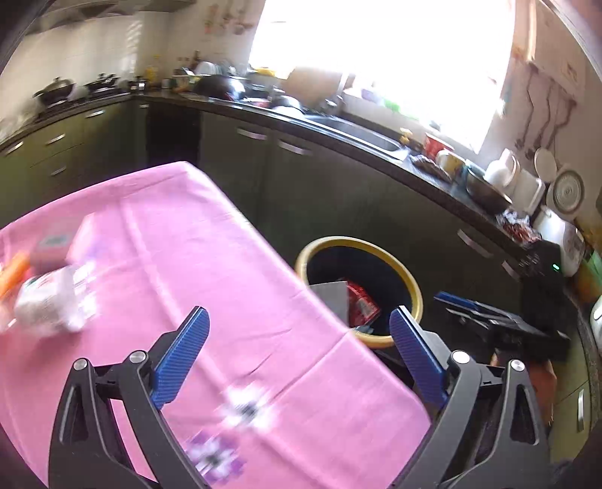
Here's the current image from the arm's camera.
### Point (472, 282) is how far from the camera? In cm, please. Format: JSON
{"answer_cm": 54.4}

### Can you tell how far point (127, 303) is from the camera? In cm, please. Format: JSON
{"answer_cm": 18.4}

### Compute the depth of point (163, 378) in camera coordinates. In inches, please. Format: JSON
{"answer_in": 2.4}

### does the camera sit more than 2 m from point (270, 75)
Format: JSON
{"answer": false}

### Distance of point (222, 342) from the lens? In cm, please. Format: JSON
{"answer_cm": 19.0}

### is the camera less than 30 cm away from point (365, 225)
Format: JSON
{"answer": false}

